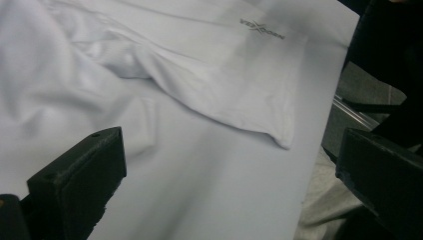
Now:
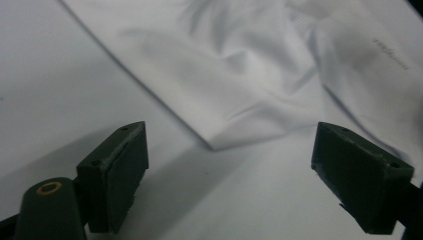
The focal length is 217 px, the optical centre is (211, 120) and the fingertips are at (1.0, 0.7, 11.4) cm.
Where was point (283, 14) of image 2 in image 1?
[74, 55]
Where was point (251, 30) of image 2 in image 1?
[37, 90]
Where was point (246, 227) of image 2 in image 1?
out of view
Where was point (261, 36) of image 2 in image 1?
[47, 92]
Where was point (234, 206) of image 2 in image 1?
out of view
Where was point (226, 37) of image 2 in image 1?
[17, 102]
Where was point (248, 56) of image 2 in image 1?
[46, 113]
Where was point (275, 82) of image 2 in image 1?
[85, 126]
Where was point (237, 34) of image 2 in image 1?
[26, 97]
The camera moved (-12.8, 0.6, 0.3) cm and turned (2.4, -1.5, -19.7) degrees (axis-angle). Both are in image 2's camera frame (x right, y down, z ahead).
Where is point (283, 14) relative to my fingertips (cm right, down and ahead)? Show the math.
In image 1: (74, 55)
Lens distortion: small
Without the rotation = (74, 55) rotated by (-2.4, 1.5, 19.7) degrees = (111, 26)
Disparity in x = 111 - 283 = -172 px
Pixels from centre = 111 - 211 = -100 px
Depth = (focal length × move right - pixels from centre × move ahead) / disparity = (217 × (-12.8) - (-100) × 0.3) / (-172) = (-2777.6 - (-30)) / (-172) = -2747.6 / (-172) = 16.0 cm
Right of the camera = (x - centre x) × depth / focal length = (283 - 211) × 16.0 / 217 = 5.3 cm
Down from the camera = (y - centre y) × depth / focal length = (14 - 120) × 16.0 / 217 = -7.8 cm
Offset = (right, down, depth) - fingertips = (5.3, -7.8, 16.0) - (1.0, 0.7, 11.4) = (4.3, -8.5, 4.6) cm
Would closing now pinch that exact spot? no
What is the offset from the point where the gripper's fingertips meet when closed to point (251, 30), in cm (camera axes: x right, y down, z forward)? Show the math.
In image 1: (37, 90)
Lens distortion: small
Without the rotation = (37, 90) rotated by (-2.4, 1.5, 19.7) degrees = (66, 45)
Disparity in x = 66 - 251 = -185 px
Pixels from centre = 66 - 211 = -145 px
Depth = (focal length × move right - pixels from centre × move ahead) / disparity = (217 × (-12.8) - (-145) × 0.3) / (-185) = (-2777.6 - (-43.5)) / (-185) = -2734.1 / (-185) = 14.8 cm
Right of the camera = (x - centre x) × depth / focal length = (251 - 211) × 14.8 / 217 = 2.7 cm
Down from the camera = (y - centre y) × depth / focal length = (30 - 120) × 14.8 / 217 = -6.1 cm
Offset = (right, down, depth) - fingertips = (2.7, -6.1, 14.8) - (1.0, 0.7, 11.4) = (1.7, -6.8, 3.4) cm
Would closing now pinch that exact spot? no
